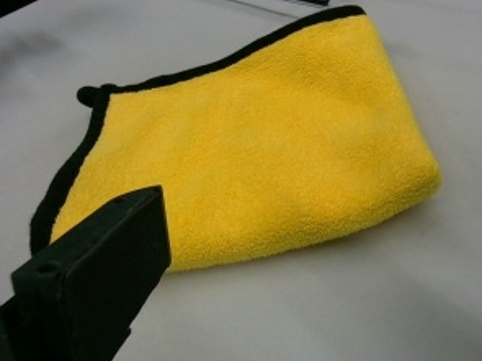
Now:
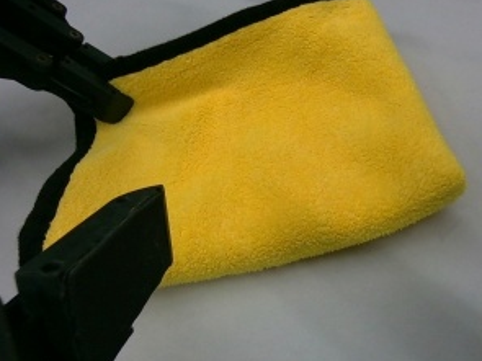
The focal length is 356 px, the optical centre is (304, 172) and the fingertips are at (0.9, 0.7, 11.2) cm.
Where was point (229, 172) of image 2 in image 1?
[225, 167]
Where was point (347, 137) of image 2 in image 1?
[335, 138]
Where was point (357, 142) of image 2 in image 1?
[343, 142]
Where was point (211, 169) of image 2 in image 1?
[209, 163]
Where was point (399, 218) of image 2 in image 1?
[376, 209]
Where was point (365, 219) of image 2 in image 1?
[344, 210]
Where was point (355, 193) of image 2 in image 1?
[337, 186]
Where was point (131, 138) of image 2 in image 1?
[137, 134]
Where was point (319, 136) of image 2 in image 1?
[310, 136]
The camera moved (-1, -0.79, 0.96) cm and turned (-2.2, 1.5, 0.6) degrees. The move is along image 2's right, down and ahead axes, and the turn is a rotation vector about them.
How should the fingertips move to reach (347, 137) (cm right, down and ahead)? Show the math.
Match in image 1: (335, 138)
Lens distortion: small
Without the rotation = (335, 138) rotated by (2.2, -1.5, -0.6) degrees = (325, 124)
Disparity in x = 325 - 347 = -22 px
Pixels from centre = 325 - 304 = 21 px
Depth = (focal length × move right - pixels from centre × move ahead) / disparity = (356 × (-1) - 21 × 0.96) / (-22) = (-356 - 20.16) / (-22) = -376.16 / (-22) = 17.1 cm
Right of the camera = (x - centre x) × depth / focal length = (347 - 304) × 17.1 / 356 = 2.1 cm
Down from the camera = (y - centre y) × depth / focal length = (137 - 172) × 17.1 / 356 = -1.7 cm
Offset = (right, down, depth) - fingertips = (2.1, -1.7, 17.1) - (0.9, 0.7, 11.2) = (1.2, -2.4, 5.9) cm
Between the fingers? no
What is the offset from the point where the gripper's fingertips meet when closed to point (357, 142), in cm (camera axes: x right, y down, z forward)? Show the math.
Match in image 1: (343, 142)
Lens distortion: small
Without the rotation = (343, 142) rotated by (2.2, -1.5, -0.6) degrees = (333, 128)
Disparity in x = 333 - 357 = -24 px
Pixels from centre = 333 - 304 = 29 px
Depth = (focal length × move right - pixels from centre × move ahead) / disparity = (356 × (-1) - 29 × 0.96) / (-24) = (-356 - 27.84) / (-24) = -383.84 / (-24) = 16.0 cm
Right of the camera = (x - centre x) × depth / focal length = (357 - 304) × 16.0 / 356 = 2.4 cm
Down from the camera = (y - centre y) × depth / focal length = (142 - 172) × 16.0 / 356 = -1.3 cm
Offset = (right, down, depth) - fingertips = (2.4, -1.3, 16.0) - (0.9, 0.7, 11.2) = (1.5, -2.0, 4.8) cm
Between the fingers? no
